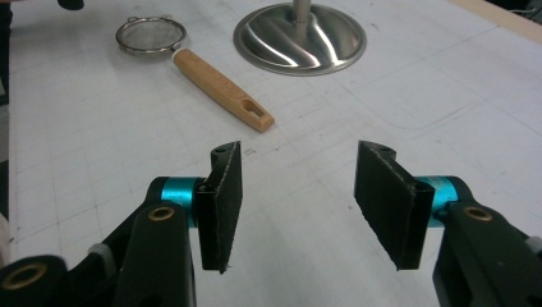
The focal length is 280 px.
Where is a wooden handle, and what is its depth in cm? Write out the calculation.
Pixel: (214, 82)
Endpoints: (215, 99), (229, 81)
Size in the image = √((229 - 215)² + (99 - 81)²) = 23 px
Real size ≈ 2.0 cm
Distance = focal length · real size / size in the image = 280 · 2.0 / 23 = 24.3 cm
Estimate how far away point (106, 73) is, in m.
0.279
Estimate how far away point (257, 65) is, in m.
0.282
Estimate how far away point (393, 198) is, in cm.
8.1
